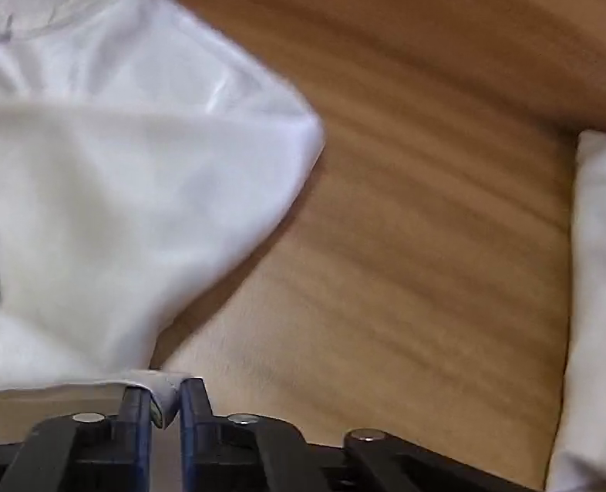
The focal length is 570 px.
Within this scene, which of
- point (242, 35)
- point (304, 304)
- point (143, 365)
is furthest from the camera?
point (242, 35)

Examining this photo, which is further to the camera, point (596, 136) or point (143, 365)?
point (596, 136)

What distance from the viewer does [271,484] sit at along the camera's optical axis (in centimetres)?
7.4

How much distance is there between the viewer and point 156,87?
329mm

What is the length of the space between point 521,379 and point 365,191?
0.128m

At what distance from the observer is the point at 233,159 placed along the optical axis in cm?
28.4

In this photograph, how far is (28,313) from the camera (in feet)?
0.741

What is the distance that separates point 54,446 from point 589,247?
0.299 m

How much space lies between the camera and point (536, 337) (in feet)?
0.904

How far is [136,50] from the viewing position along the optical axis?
0.346m

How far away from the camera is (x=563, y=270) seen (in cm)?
30.5

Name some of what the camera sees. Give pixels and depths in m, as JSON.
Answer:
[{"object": "shirt", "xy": [65, 169], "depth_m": 0.273}]

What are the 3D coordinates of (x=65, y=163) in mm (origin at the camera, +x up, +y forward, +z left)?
(43, 275, 121)

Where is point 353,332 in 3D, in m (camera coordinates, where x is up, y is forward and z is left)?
(-0.039, 0.259, -0.024)

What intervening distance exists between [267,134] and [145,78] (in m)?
0.099

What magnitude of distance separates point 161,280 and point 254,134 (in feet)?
0.322

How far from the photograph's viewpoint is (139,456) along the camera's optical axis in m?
0.089
